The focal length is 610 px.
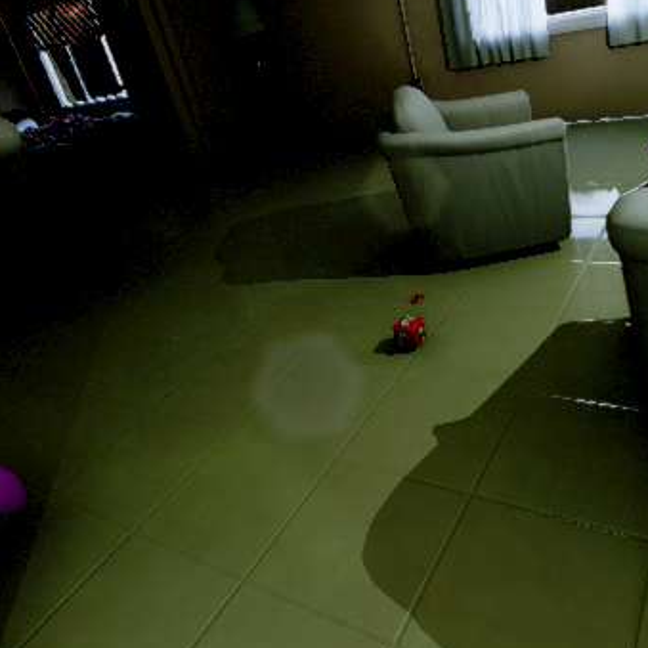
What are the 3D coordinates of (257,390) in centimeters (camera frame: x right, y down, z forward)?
(-27, 27, 265)

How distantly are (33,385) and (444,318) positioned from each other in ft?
6.91

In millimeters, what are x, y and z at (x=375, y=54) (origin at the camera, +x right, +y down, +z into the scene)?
(486, -2488, 5399)

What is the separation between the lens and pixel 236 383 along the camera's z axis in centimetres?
275

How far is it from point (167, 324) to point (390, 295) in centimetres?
127

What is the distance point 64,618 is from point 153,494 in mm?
465

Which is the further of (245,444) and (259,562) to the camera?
(245,444)

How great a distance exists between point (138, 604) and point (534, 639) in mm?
1104

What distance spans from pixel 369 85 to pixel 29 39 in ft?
16.2

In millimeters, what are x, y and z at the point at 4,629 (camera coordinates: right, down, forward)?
(-925, 883, 1942)

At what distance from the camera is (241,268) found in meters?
3.88

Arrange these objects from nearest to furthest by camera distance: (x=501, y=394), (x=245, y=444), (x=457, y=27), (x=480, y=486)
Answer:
1. (x=480, y=486)
2. (x=501, y=394)
3. (x=245, y=444)
4. (x=457, y=27)

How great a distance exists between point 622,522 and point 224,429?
146 cm

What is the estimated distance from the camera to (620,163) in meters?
3.75

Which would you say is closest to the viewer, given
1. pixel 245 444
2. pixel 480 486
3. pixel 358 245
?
pixel 480 486

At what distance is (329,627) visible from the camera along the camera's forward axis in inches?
64.3

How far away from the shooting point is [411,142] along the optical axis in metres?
2.70

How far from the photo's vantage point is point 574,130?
14.9 feet

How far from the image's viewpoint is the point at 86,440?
2.68 metres

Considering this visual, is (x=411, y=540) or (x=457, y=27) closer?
(x=411, y=540)

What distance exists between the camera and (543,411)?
207cm

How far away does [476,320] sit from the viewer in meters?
2.65
